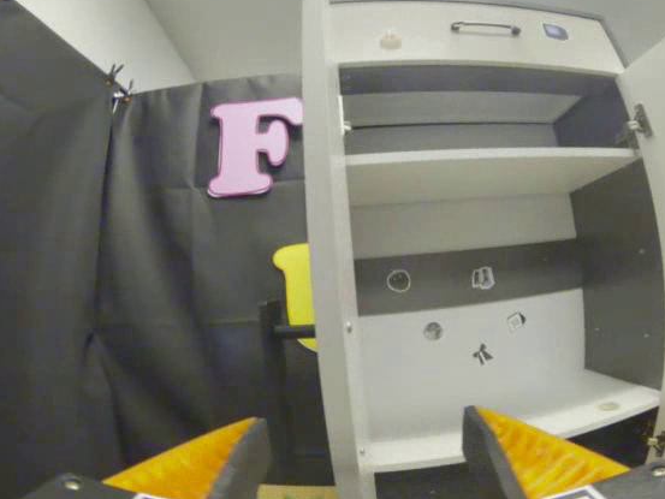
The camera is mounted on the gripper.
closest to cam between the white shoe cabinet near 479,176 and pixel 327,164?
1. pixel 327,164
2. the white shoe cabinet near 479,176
1
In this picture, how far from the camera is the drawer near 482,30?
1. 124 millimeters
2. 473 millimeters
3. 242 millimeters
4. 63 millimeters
2
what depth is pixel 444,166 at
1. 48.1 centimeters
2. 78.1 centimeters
1
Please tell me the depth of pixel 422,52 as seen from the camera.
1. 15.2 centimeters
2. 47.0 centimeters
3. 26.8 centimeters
2
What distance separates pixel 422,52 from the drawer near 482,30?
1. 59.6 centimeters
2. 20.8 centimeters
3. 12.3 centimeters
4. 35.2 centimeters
3
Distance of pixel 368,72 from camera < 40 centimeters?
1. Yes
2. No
2
